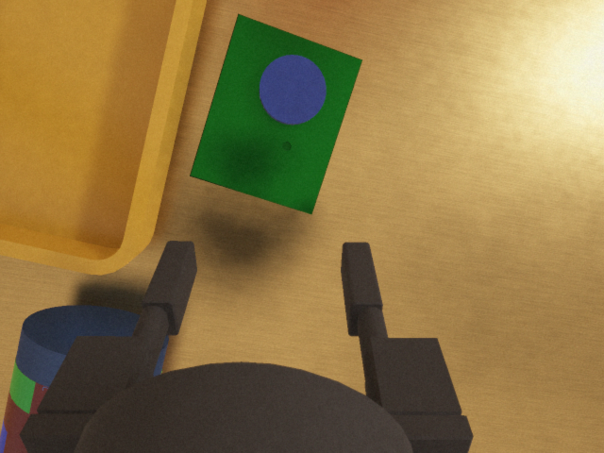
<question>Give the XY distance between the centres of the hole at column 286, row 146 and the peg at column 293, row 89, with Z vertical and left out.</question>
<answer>0.026 meters.</answer>
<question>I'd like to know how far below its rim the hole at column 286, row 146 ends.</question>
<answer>0.003 meters.</answer>
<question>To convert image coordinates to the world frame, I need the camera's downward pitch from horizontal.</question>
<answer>80 degrees.</answer>
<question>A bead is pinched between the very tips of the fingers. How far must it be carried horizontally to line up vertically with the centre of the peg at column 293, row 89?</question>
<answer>0.068 meters.</answer>
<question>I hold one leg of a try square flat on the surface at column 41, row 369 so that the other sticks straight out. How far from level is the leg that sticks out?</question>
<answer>65 degrees.</answer>
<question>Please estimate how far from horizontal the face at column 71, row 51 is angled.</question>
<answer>0 degrees.</answer>
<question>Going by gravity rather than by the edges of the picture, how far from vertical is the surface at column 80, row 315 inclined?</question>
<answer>0 degrees.</answer>
